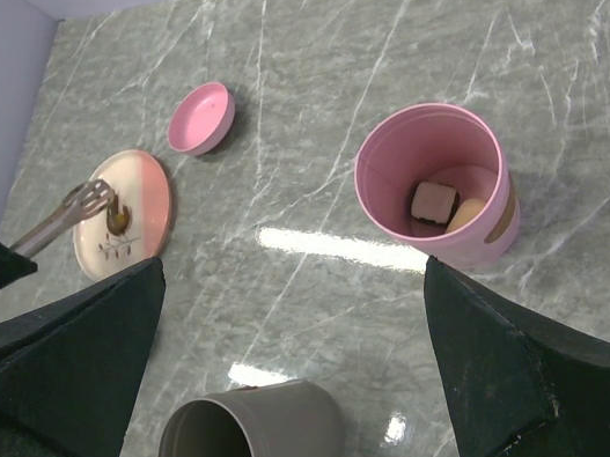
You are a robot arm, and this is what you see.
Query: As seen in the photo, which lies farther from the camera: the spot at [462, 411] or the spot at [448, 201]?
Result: The spot at [448, 201]
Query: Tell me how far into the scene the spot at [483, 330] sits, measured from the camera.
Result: 9.9 cm
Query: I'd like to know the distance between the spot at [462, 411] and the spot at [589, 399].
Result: 5.7 cm
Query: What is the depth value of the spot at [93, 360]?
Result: 10.3 cm
